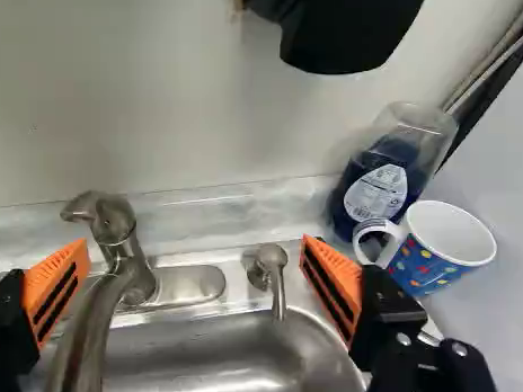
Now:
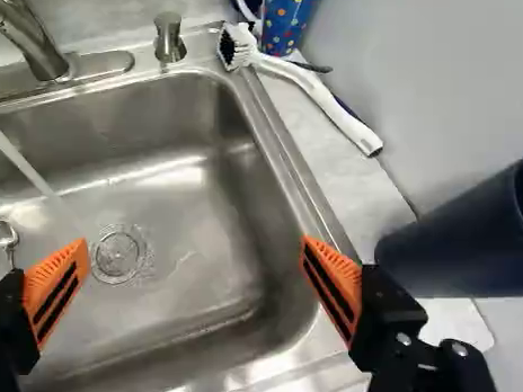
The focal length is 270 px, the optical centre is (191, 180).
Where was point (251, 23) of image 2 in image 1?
hidden
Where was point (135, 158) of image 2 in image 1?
[199, 370]
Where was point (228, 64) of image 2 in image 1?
hidden
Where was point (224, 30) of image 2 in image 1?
hidden
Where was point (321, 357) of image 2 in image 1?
out of view
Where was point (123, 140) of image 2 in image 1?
[192, 356]
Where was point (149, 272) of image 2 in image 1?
out of view
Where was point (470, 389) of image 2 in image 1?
on the gripper
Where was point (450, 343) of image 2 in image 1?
on the gripper
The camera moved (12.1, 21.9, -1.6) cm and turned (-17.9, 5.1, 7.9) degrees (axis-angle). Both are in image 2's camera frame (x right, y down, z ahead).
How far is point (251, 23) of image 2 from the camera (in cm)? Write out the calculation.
Match in image 1: hidden, so can't triangulate
Depth ≈ 42.3 cm
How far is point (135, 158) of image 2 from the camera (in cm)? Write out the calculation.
Match in image 1: (199, 370)
Lens distortion: small
Without the rotation = (199, 370) rotated by (17.9, -5.1, -7.9) degrees = (192, 263)
Disparity in y = 263 - 158 = 105 px
Pixels from centre = 263 - 180 = 83 px
Depth = (focal length · move down - pixels from centre · move ahead) / disparity = (270 · 21.9 - 83 · (-1.6)) / 105 = (5913 - (-132.8)) / 105 = 6045.8 / 105 = 57.6 cm
